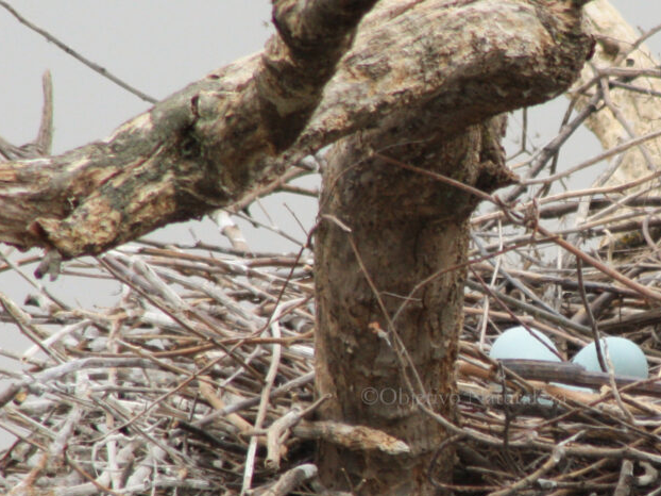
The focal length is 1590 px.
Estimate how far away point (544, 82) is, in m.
0.89
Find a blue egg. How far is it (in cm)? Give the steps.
Position in the image: (615, 357)
Opposite edges: (577, 351), (648, 362)
Size in pixels = sqrt((648 - 577)**2 + (362 - 351)**2) = 72 px
Actual size ~ 5.5 cm
Distance = focal length * actual size / size in pixels = 1590 * 5.5 / 72 = 121.5 cm
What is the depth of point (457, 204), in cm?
96.7
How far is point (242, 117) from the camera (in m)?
0.79
